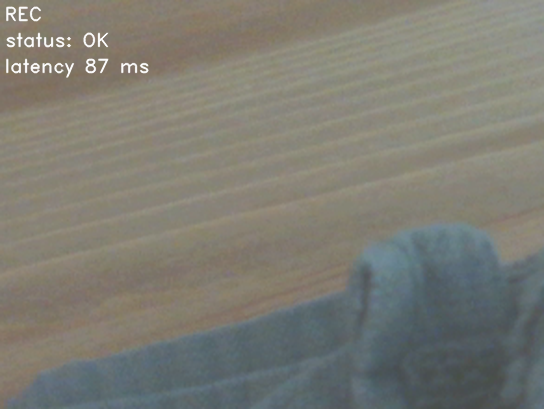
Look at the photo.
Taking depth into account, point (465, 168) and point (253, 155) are 52 millimetres apart.
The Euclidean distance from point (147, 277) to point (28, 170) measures 42 millimetres.
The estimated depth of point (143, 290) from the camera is 266 millimetres.
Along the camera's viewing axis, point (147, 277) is 267 millimetres out.
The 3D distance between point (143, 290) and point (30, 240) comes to 31 millimetres.
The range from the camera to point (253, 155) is 276 millimetres.
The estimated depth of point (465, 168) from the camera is 269 millimetres.
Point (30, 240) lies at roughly 274 millimetres from the camera.
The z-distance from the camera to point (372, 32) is 286 millimetres.
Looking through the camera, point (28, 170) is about 281 millimetres away.
